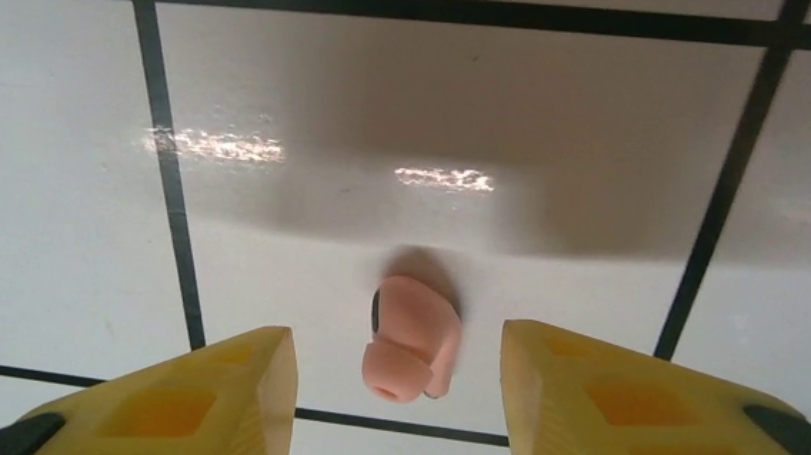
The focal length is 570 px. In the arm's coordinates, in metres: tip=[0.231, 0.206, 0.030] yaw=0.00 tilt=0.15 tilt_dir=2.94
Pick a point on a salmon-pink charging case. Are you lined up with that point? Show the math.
Salmon-pink charging case: at (410, 354)
Spot straight below the gripper: (407, 286)
Gap right in the image ≈ 0.001 m
Gap up in the image ≈ -0.010 m
Image right, in the arm's axes = (cos(yaw), sin(yaw)) = (cos(0.00), sin(0.00)) = (1.000, 0.000)
Image up, in the arm's axes = (-sin(yaw), cos(yaw)) = (0.000, 1.000)
Move = gap right × image right + gap up × image up = 0.001 × (1.000, 0.000) + (-0.010) × (0.000, 1.000) = (0.001, -0.010) m
New position = tip + move = (0.231, 0.206) + (0.001, -0.010) = (0.232, 0.196) m
Distance to move = √(0.001² + (-0.010)²) = 0.010 m
Lined up (within 0.02 m)? 0.010 < 0.02, so yes
